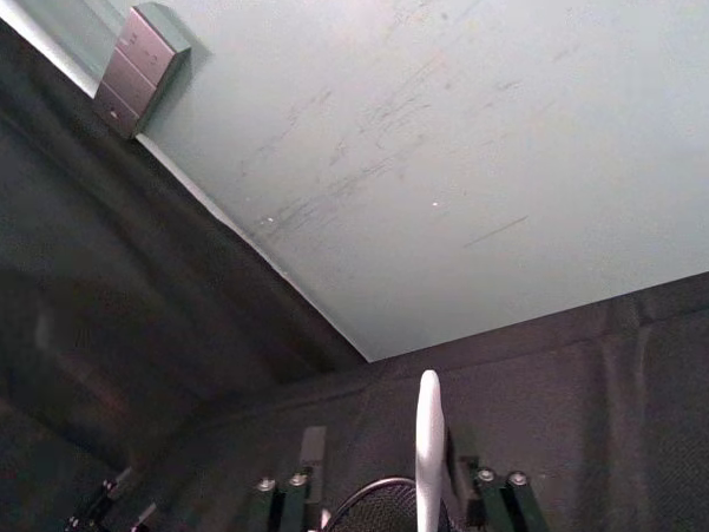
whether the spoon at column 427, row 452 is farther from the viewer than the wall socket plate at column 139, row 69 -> no
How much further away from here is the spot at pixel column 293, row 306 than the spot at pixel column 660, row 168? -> ~16 inches
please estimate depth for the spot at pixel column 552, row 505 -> ~11 inches
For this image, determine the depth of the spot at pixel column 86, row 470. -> ~33 inches
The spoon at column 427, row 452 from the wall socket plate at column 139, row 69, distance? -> ~33 inches
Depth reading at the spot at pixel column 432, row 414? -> ~7 inches
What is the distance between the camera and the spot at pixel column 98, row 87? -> ~33 inches
